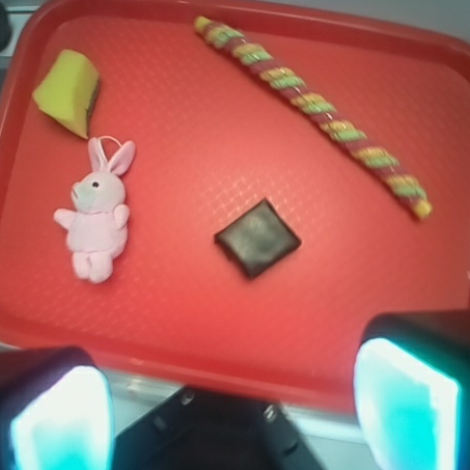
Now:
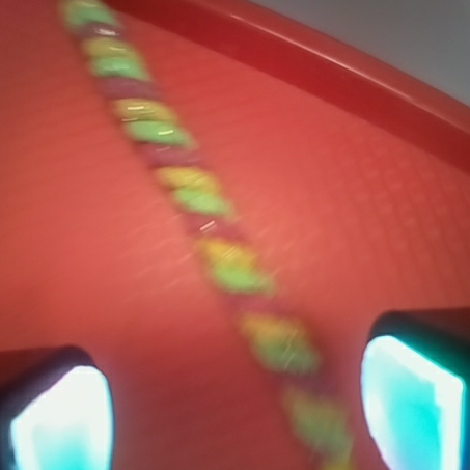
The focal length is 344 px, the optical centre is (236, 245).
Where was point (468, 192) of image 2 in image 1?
[439, 71]
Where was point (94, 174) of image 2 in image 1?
[257, 114]
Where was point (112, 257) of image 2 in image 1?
[281, 149]
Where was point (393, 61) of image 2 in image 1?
[382, 16]
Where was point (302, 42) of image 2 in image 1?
[336, 20]
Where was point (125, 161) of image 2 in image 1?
[269, 103]
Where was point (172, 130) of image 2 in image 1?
[296, 78]
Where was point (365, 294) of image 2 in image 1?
[406, 132]
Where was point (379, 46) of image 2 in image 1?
[372, 10]
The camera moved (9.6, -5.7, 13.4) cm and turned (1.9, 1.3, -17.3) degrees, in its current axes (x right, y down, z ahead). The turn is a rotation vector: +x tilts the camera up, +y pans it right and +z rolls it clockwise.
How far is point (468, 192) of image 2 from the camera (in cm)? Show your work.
In image 1: (439, 71)
Lens distortion: too large to triangulate
Depth by eye ≈ 14.5 cm
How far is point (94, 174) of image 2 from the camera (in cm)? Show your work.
In image 1: (257, 114)
Lens distortion: small
Without the rotation = (257, 114) rotated by (-1.9, -1.3, 17.3) degrees = (285, 138)
Shift in x = 285 − 94 = 191 px
Pixels from centre = 285 − 236 = 49 px
Depth = (focal length × move right − pixels from centre × move ahead) ÷ shift = (344 × 9.6 − 49 × 13.4) ÷ 191 = (3302.4 − 656.6) ÷ 191 = 2645.8 ÷ 191 = 13.9 cm
